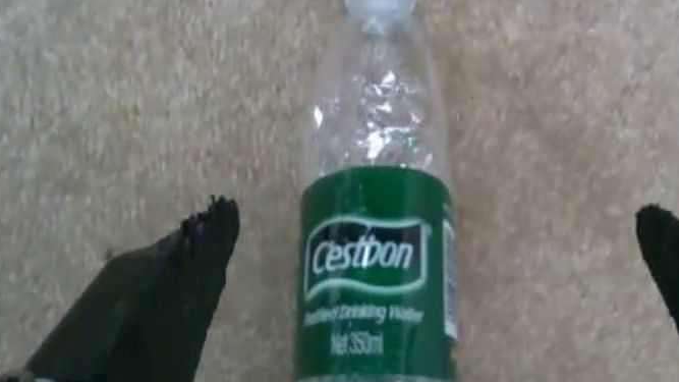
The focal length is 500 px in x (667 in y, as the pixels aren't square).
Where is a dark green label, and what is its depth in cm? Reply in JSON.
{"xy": [378, 232], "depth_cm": 17.2}
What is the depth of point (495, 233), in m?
0.255
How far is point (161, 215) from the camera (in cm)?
21.4
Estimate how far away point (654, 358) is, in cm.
26.5
